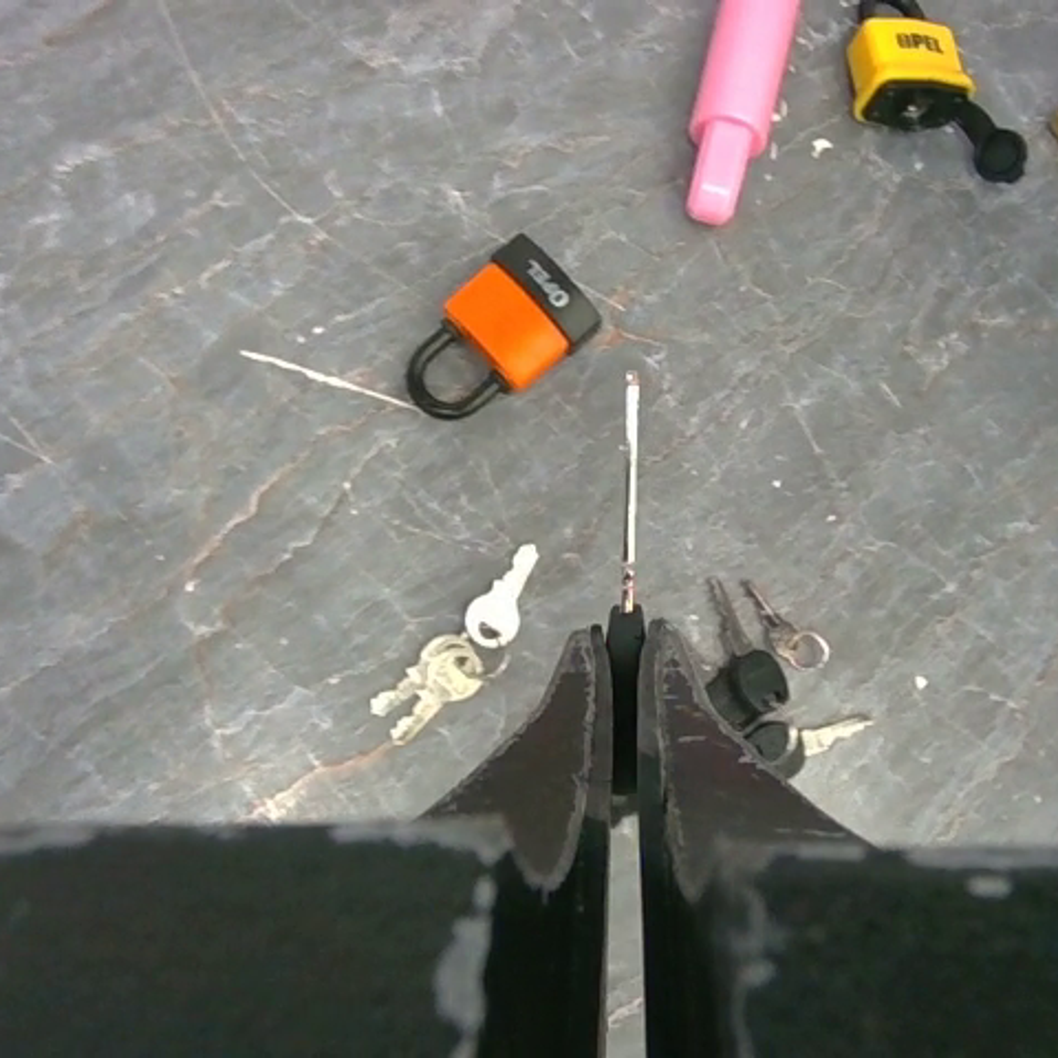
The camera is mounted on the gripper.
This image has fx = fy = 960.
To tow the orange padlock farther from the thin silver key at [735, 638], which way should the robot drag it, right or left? Left.
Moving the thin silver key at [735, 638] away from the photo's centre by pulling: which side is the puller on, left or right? Right.
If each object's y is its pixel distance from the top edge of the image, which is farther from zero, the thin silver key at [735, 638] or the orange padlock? The thin silver key.
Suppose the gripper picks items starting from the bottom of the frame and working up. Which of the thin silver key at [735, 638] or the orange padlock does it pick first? The thin silver key.
